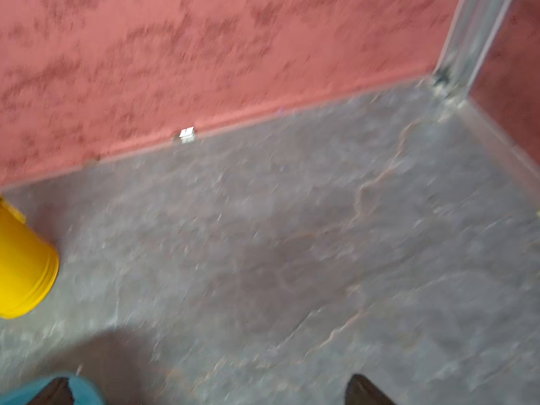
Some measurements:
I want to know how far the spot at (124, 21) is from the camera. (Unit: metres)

0.342 meters

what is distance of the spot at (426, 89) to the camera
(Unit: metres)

0.448 meters

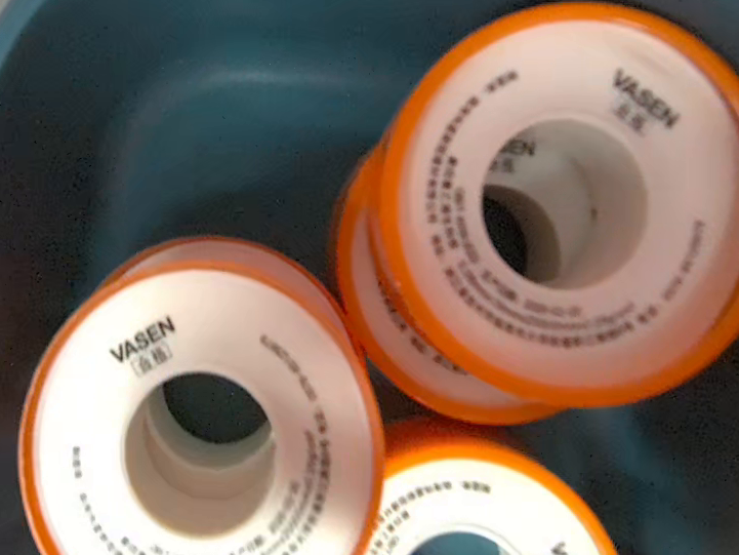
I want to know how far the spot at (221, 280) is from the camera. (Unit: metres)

0.120 meters

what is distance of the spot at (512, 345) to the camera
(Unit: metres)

0.141 meters

